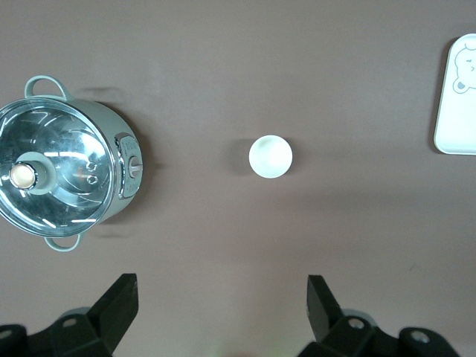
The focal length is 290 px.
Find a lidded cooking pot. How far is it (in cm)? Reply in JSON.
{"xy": [63, 173], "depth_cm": 54.9}
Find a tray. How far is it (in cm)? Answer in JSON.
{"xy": [457, 97], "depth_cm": 55.0}
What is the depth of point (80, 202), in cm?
55.0
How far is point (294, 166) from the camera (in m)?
0.600
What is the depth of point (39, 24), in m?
0.568
